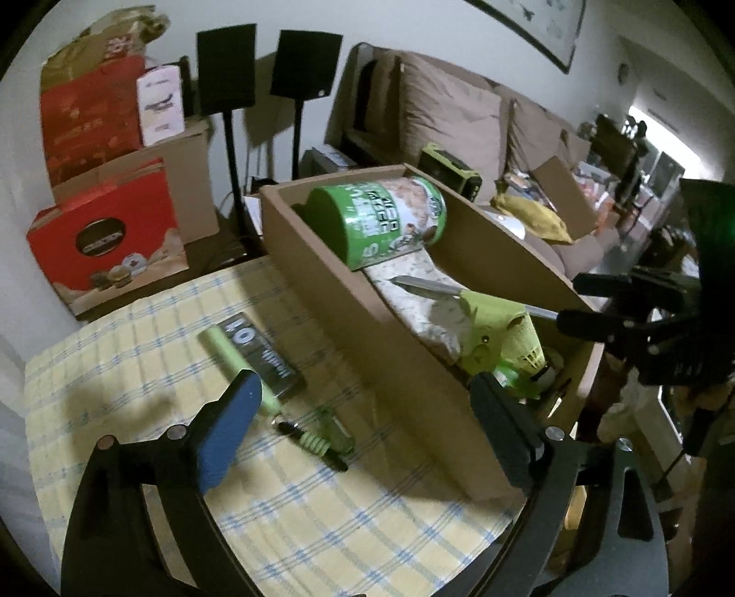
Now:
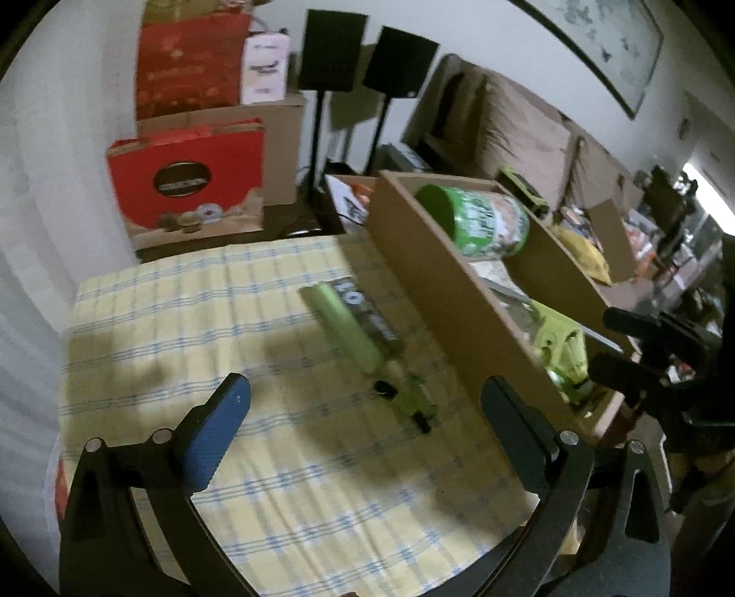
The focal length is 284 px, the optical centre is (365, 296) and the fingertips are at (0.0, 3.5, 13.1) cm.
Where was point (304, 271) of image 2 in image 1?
[203, 313]
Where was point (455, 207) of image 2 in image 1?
[342, 208]
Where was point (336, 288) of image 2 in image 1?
[227, 329]
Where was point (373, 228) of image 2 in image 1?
[270, 249]
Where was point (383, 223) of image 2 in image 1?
[276, 242]
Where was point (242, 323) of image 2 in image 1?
[150, 381]
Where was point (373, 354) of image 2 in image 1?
[269, 395]
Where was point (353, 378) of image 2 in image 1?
[257, 422]
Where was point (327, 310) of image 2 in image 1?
[221, 354]
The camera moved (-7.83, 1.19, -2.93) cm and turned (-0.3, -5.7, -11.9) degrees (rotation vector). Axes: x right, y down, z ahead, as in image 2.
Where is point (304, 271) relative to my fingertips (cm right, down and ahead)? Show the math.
Match in image 1: (203, 313)
Lens distortion: too large to triangulate
Depth ≈ 31.4 cm
Right of the camera = (x − centre x) × depth ÷ focal length = (304 − 365) × 31.4 ÷ 284 = -6.7 cm
Down from the camera = (y − centre y) × depth ÷ focal length = (271 − 296) × 31.4 ÷ 284 = -2.8 cm
Offset = (right, down, depth) − fingertips = (-6.7, -2.8, 31.4) − (0.0, 3.5, 13.1) = (-6.7, -6.3, 18.3) cm
If I closed now, would that point be between the fingertips? no
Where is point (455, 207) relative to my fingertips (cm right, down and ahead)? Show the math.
Match in image 1: (342, 208)
Lens distortion: too large to triangulate
Depth ≈ 29.1 cm
Right of the camera ≈ 9.9 cm
Down from the camera ≈ -9.8 cm
Offset = (right, down, depth) − fingertips = (9.9, -9.8, 29.1) − (0.0, 3.5, 13.1) = (9.9, -13.3, 16.0) cm
If I closed now, would that point be between the fingertips? no
